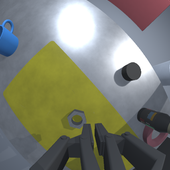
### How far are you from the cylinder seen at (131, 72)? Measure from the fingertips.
16.6 centimetres.

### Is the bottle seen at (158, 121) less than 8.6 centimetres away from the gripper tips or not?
No.

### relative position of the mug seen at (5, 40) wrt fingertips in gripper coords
21.1 centimetres left / 16.4 centimetres up / 7.5 centimetres forward.

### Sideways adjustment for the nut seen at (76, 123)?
2.4 centimetres left.

